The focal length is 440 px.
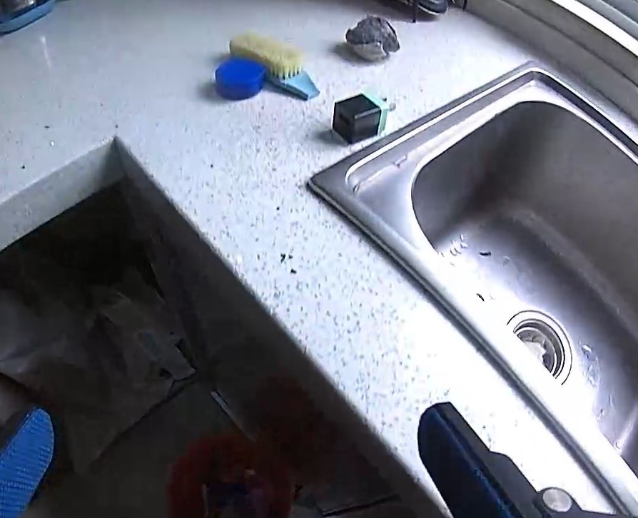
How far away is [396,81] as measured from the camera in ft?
1.307

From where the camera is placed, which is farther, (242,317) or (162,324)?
(162,324)

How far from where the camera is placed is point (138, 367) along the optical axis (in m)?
0.761

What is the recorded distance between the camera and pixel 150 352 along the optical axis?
743 mm

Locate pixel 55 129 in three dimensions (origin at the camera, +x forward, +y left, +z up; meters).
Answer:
(0.325, 0.235, 0.124)

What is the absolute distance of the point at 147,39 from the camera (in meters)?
0.426

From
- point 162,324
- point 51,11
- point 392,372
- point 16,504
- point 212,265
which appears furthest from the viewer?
point 162,324

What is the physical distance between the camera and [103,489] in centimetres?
77.1

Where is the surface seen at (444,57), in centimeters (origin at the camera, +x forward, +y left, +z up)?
(44.7, -15.5, 23.2)

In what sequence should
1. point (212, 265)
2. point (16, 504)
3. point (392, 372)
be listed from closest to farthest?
1. point (16, 504)
2. point (392, 372)
3. point (212, 265)

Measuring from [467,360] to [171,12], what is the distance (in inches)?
20.78

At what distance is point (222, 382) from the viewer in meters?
0.717

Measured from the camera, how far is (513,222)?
0.562 metres

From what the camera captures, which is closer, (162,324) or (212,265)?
(212,265)

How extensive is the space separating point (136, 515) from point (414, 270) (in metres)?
0.865

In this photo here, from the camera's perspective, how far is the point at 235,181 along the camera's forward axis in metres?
0.297

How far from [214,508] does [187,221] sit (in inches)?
27.70

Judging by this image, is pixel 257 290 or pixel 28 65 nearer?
pixel 257 290

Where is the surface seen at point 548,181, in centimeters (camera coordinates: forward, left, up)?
(51.2, -31.3, 10.4)

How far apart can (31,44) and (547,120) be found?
669mm

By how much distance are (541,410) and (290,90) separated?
0.320 meters

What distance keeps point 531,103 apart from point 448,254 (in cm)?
21.3

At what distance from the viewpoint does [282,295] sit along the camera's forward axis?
0.247 meters
